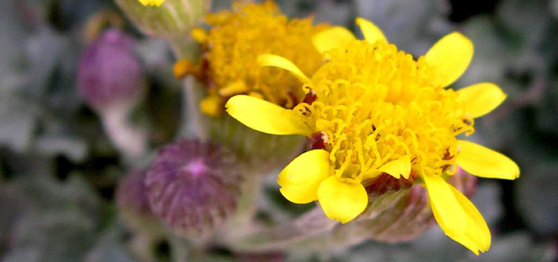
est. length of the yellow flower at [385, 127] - 14 mm
